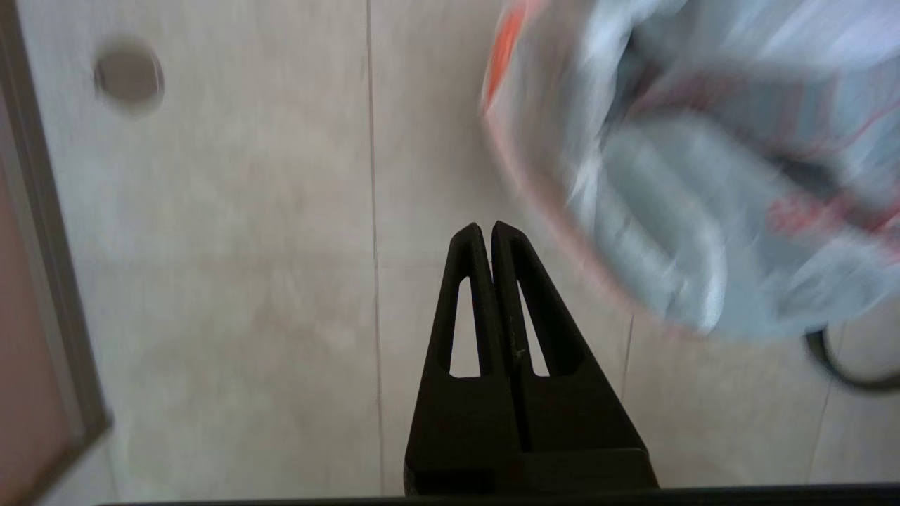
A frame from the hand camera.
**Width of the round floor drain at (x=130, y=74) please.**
Around 6.1 centimetres

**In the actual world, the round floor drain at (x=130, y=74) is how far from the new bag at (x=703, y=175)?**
Around 49.5 centimetres

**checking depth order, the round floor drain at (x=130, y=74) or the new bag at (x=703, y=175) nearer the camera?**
The new bag

